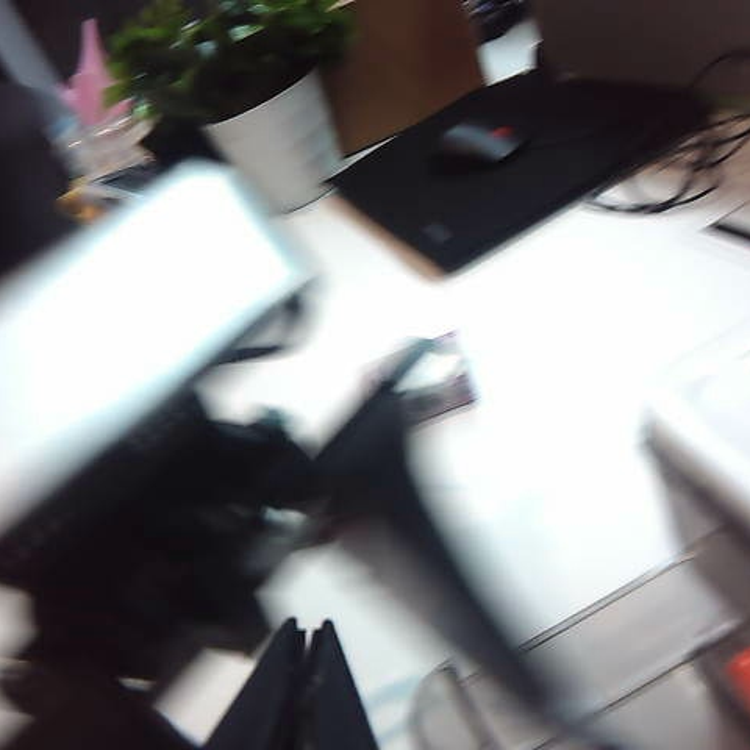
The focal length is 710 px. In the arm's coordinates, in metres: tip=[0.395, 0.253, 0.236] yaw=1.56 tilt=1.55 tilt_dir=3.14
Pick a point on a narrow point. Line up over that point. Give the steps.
Narrow point: pixel (305, 688)
Spot straight below the gripper: below the picture
Offset right in the picture ≈ 0.000 m
Offset up in the picture ≈ -0.006 m (as if seen from straight overhead; perspective puts the point's pixel above the landing spot)
Picture right, in the arm's axes = (cos(yaw), sin(yaw)) = (cos(1.56), sin(1.56)) = (0.011, 1.000)
Picture up, in the arm's axes = (-sin(yaw), cos(yaw)) = (-1.000, 0.011)
Move = offset right × picture right + offset up × picture up = 0.000 × (0.011, 1.000) + (-0.006) × (-1.000, 0.011) = (0.006, 0.000) m
Target = tip + move = (0.395, 0.253) + (0.006, 0.000) = (0.401, 0.253) m
Length of the move = √(0.006² + 0.000²) = 0.006 m
Lined up already (within 0.02 m)? 0.006 < 0.02, so yes
